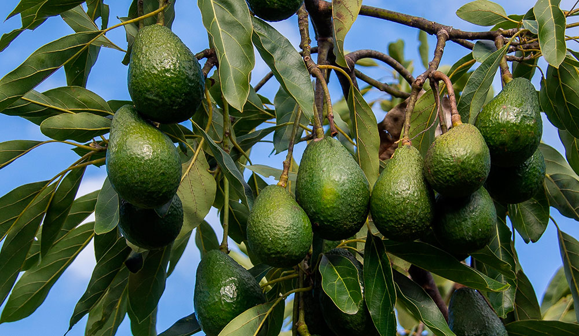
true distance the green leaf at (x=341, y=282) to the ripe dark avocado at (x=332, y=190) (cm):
9.8
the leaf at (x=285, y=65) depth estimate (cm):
92.5
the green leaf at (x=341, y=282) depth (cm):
89.1
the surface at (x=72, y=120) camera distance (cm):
97.0
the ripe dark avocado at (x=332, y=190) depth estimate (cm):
86.7
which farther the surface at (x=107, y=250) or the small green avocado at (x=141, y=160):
surface at (x=107, y=250)
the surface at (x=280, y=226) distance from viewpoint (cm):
85.1
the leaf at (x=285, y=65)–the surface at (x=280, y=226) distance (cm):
18.0
